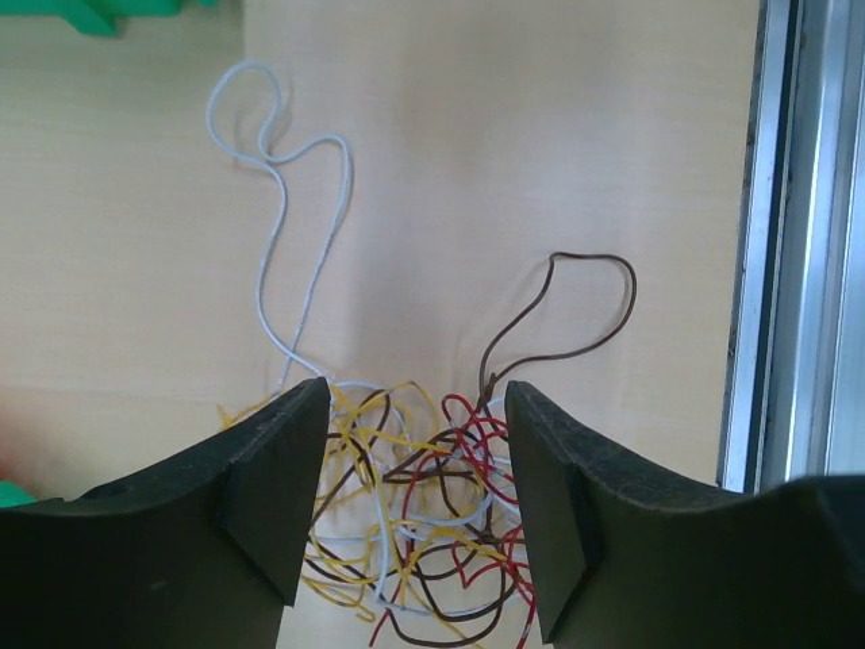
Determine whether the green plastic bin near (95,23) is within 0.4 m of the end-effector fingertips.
yes
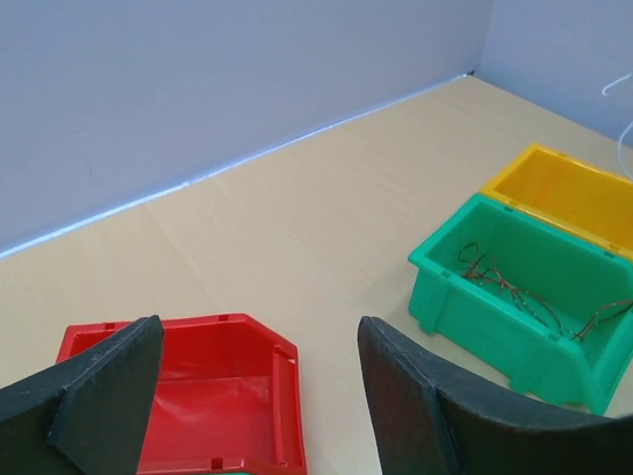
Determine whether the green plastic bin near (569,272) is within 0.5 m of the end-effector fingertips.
yes
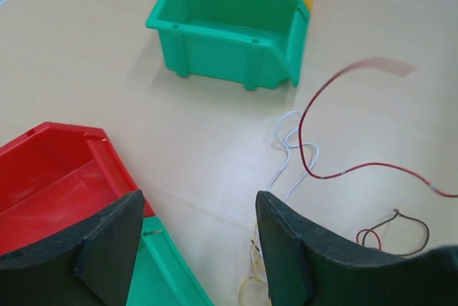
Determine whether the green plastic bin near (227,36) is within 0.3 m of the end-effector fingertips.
yes
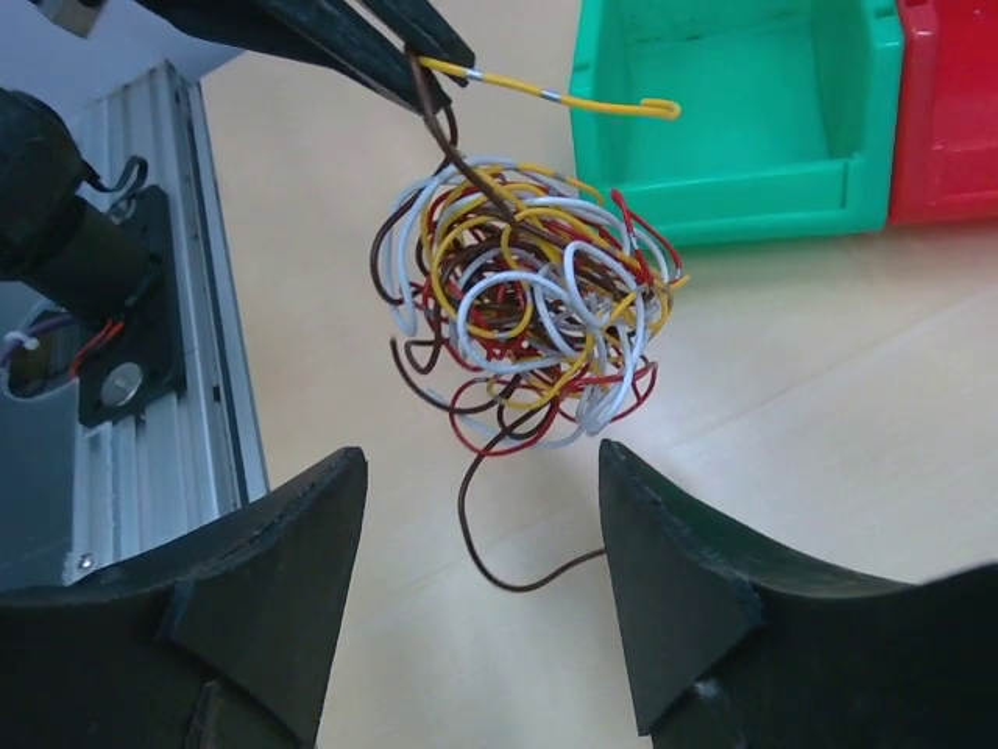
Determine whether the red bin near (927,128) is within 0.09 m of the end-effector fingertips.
no
